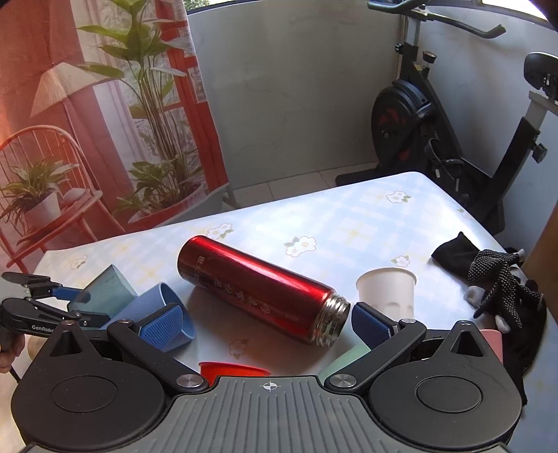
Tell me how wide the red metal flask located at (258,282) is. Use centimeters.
~5.6cm.
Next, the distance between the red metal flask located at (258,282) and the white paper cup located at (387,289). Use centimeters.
~12.4cm.
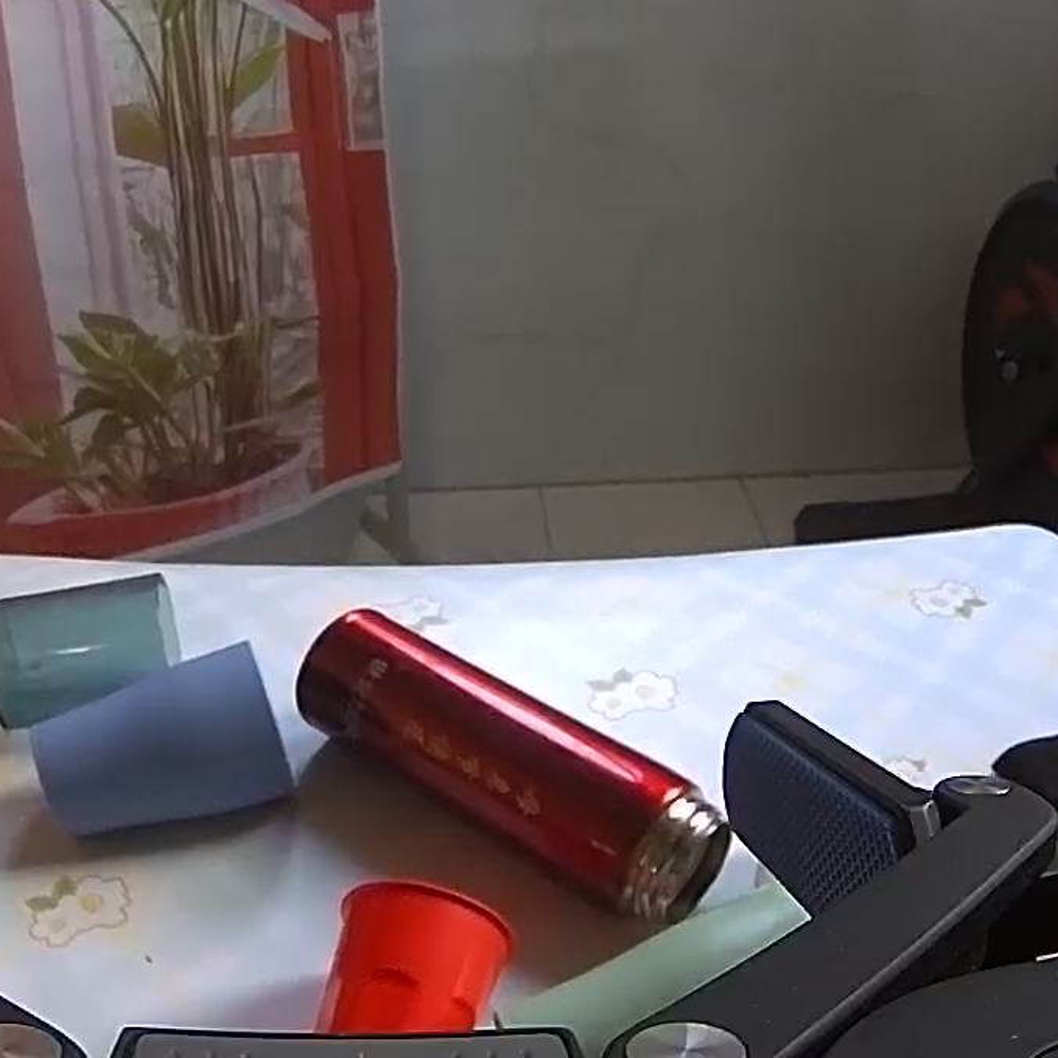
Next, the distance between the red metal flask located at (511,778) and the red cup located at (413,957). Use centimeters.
~9.9cm.
